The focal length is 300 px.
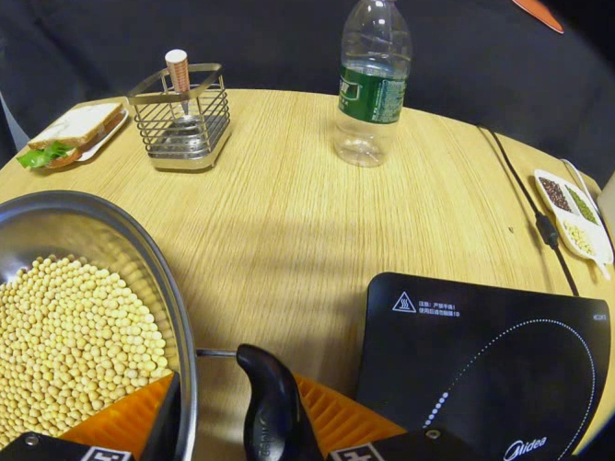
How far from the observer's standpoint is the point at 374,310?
0.16 m

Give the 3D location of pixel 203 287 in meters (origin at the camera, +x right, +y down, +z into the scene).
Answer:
(-0.076, 0.049, 0.209)

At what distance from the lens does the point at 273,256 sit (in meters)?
0.23

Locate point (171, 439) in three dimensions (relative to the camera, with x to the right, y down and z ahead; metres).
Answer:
(-0.042, 0.085, 0.073)

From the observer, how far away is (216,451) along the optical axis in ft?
0.43

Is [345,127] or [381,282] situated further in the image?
[345,127]

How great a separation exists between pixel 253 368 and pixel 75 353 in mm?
129

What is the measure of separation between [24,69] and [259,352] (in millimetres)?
678

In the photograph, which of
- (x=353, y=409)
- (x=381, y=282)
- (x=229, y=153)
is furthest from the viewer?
(x=229, y=153)

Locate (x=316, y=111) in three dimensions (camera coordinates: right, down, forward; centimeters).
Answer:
(2.2, -19.5, 40.5)

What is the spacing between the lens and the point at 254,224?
25.4cm

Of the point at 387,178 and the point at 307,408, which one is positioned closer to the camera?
the point at 307,408

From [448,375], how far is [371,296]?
72 millimetres

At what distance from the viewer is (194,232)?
242 mm

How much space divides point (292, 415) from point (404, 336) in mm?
81

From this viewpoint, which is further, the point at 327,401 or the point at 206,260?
the point at 206,260

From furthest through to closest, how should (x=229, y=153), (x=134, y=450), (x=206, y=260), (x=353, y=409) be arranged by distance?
(x=229, y=153) > (x=206, y=260) > (x=353, y=409) > (x=134, y=450)

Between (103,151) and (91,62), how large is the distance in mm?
266

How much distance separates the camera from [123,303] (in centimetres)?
16.2

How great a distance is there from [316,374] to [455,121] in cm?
46.9

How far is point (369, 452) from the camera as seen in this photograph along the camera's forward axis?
62 millimetres

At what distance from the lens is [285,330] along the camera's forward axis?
19.4 centimetres

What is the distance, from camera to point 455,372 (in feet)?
0.44
